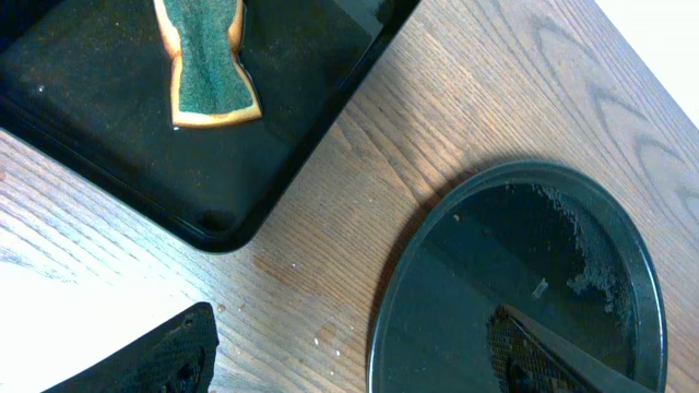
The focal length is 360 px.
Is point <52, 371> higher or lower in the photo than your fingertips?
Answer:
In the photo, point <52, 371> appears lower than the fingertips.
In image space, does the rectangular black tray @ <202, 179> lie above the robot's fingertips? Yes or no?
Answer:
Yes.
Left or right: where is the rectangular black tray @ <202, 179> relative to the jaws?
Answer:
Left, judging by the image.
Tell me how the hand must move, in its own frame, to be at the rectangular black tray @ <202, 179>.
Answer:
Move the gripper 10.3 cm left, 2.4 cm down and 15.4 cm forward.
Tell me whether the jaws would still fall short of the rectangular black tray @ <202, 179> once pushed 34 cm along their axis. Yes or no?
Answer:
no
